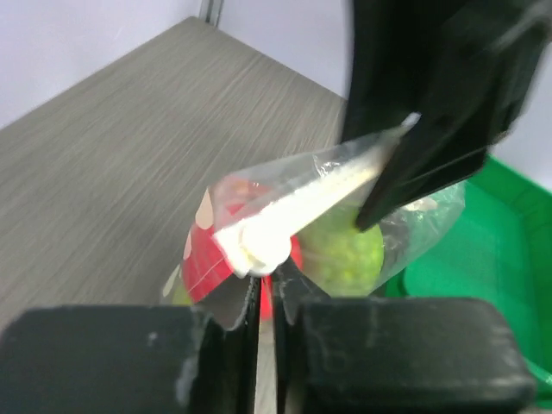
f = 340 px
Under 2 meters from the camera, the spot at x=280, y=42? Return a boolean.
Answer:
true
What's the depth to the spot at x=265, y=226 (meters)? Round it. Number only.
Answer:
0.12
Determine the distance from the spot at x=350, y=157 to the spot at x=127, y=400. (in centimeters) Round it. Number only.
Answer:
15
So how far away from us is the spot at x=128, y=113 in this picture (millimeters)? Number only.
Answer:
423
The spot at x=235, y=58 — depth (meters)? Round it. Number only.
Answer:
0.58
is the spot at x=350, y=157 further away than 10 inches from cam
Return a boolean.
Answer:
false
